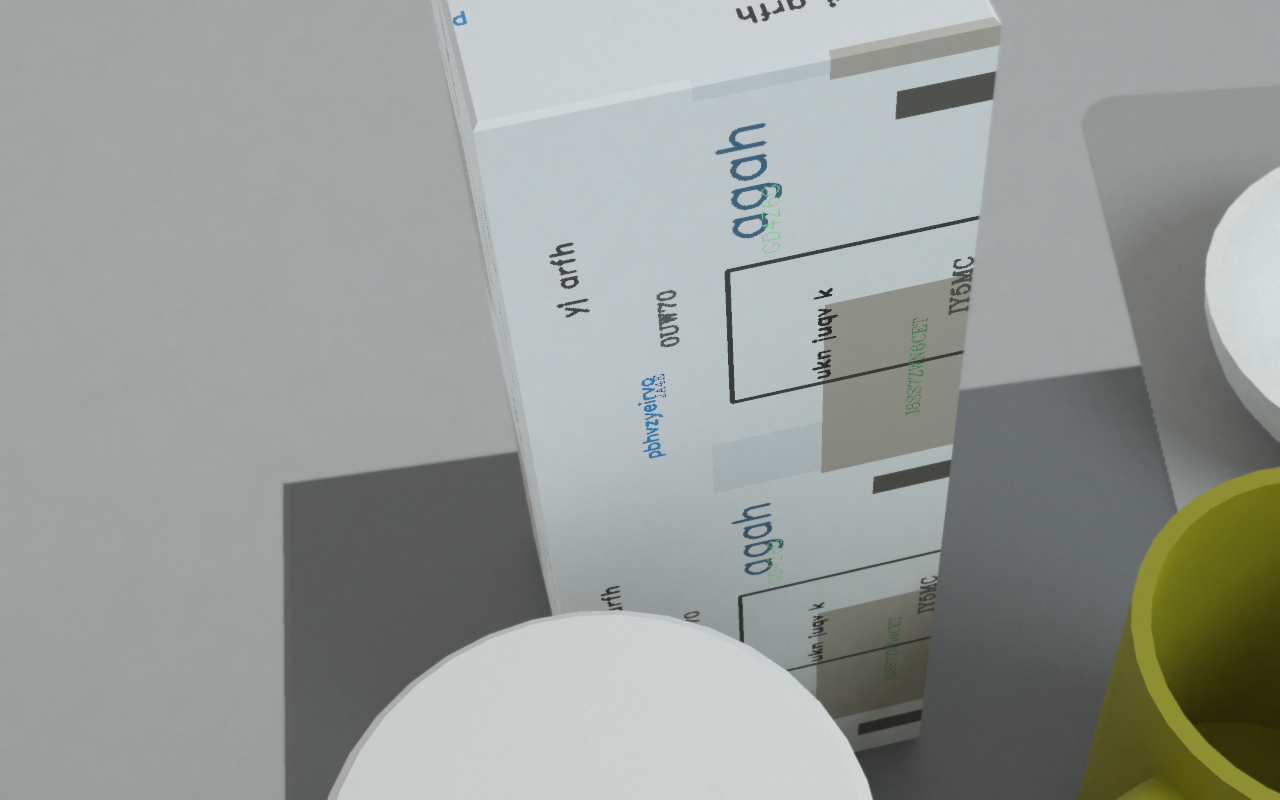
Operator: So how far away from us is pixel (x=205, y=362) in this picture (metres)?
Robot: 1.68 m
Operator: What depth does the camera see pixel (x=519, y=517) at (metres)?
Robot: 0.41 m
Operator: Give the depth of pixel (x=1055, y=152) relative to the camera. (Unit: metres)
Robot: 1.77 m
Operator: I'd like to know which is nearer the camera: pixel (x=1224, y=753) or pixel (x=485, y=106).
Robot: pixel (x=485, y=106)
